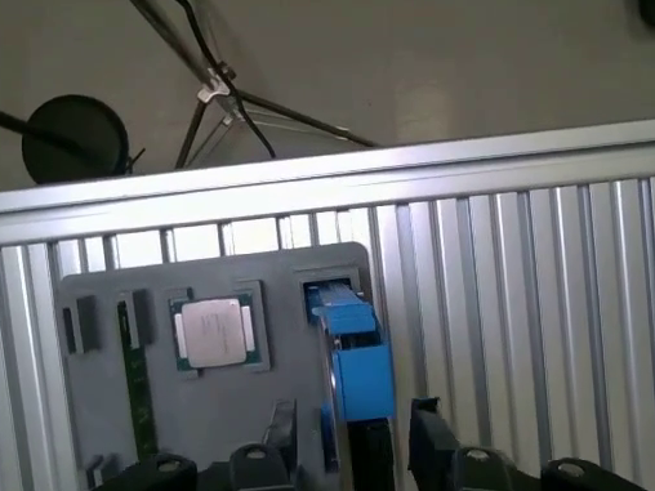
- pixel (610,39) observed depth (cm): 116.6
- distance between the disk near (357,357) and pixel (218,155) (cm): 96.9
- pixel (396,16)–pixel (137,284) distance (cm): 102.7
